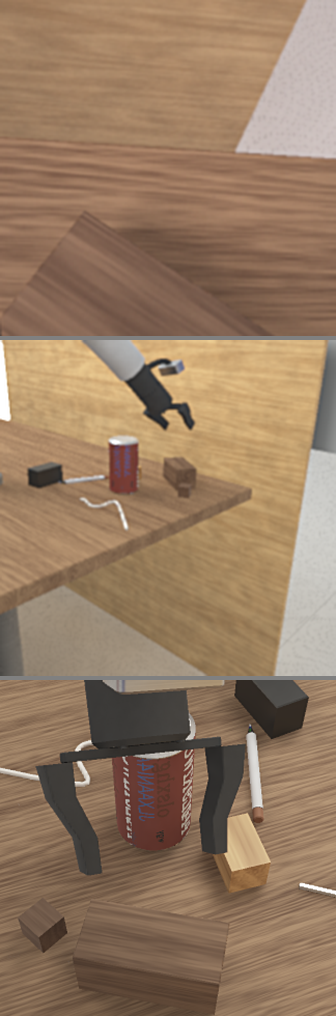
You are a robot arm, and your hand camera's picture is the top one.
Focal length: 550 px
Of the two, the spot at pixel [172, 66] and the spot at pixel [310, 274], which is closest to the camera?
The spot at pixel [310, 274]
How distant is the spot at pixel [124, 117] from the spot at pixel [279, 331]?
0.613m
distance from camera to the spot at pixel [320, 323]?
0.256m
